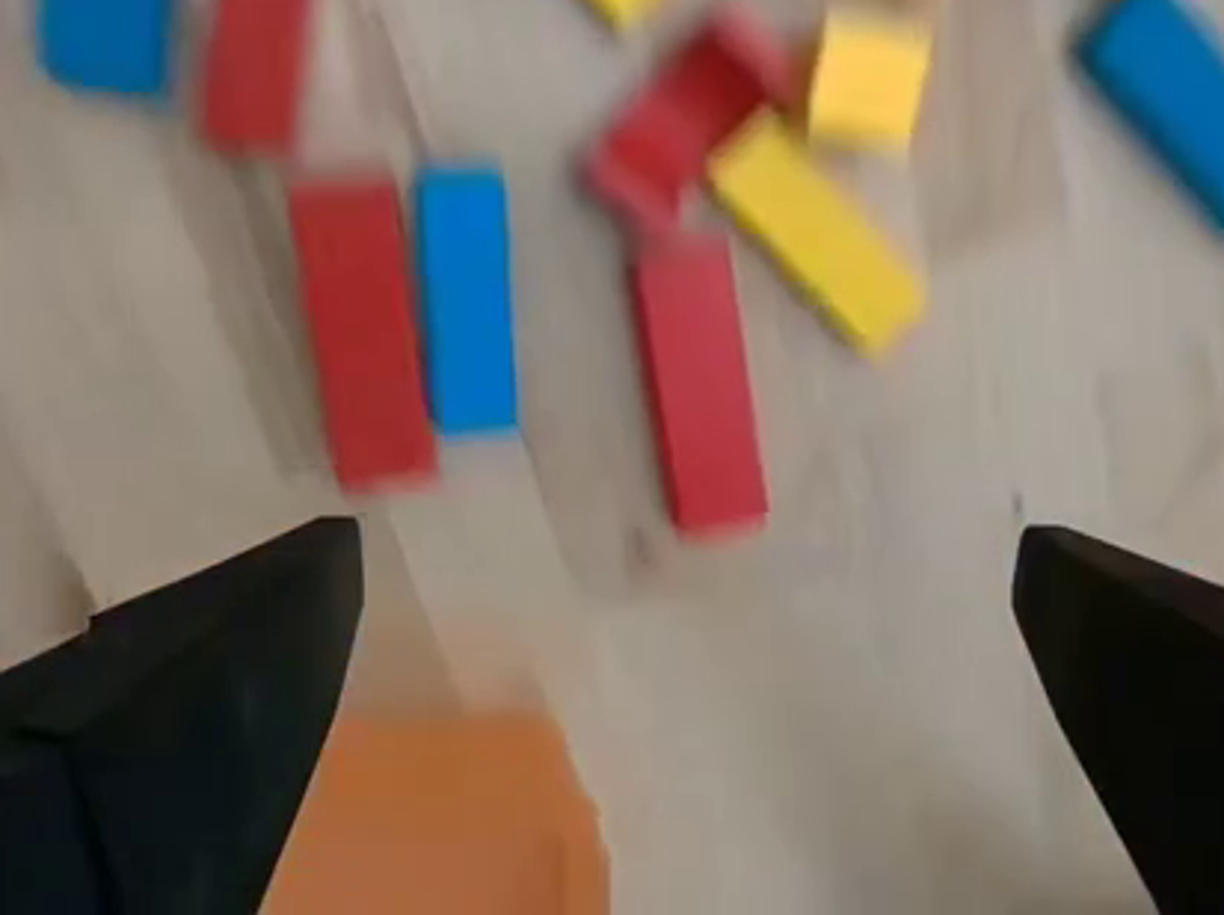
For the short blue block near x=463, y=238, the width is 2.5 centimeters.
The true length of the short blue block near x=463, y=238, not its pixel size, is 7.6 centimeters.
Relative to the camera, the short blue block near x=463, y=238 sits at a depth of 26.9 centimeters.
